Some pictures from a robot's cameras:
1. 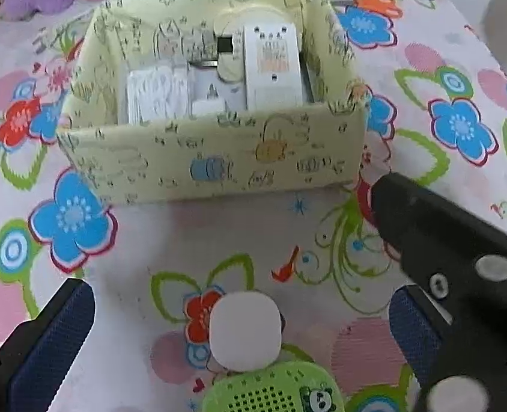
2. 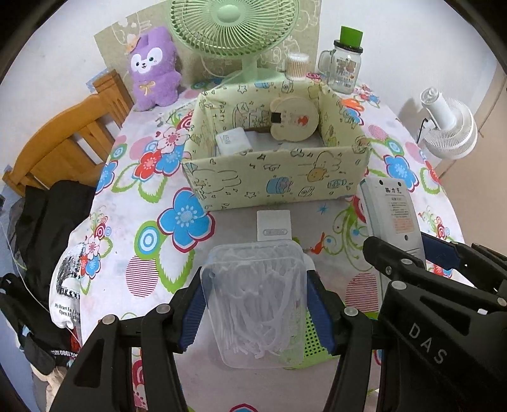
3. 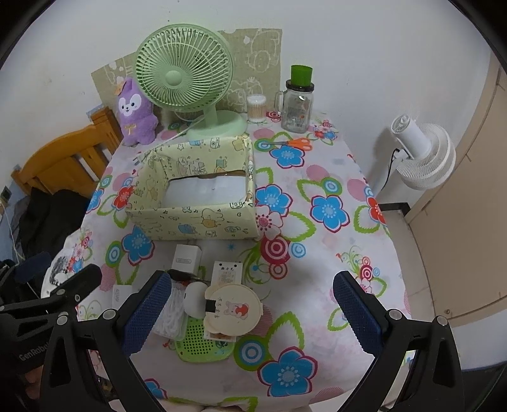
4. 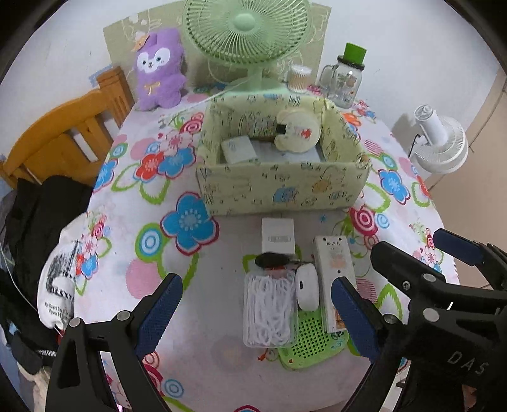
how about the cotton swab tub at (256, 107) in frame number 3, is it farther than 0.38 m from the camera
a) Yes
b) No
a
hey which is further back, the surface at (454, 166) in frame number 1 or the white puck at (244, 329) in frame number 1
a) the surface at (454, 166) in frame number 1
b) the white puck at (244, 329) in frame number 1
a
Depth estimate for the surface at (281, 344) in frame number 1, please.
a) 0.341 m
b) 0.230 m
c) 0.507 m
b
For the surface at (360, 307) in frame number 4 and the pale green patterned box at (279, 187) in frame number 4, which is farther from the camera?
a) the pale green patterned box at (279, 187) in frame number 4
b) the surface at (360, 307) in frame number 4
a
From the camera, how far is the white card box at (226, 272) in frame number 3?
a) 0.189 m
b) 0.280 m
b
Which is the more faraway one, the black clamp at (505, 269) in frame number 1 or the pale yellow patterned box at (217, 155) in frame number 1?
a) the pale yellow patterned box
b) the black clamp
a
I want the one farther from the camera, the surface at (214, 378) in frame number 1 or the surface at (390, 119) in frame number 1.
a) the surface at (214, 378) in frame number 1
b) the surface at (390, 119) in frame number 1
b
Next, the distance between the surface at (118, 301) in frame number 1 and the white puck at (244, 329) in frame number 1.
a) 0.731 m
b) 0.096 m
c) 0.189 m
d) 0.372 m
b
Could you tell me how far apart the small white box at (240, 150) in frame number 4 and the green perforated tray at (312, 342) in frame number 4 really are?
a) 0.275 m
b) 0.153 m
a
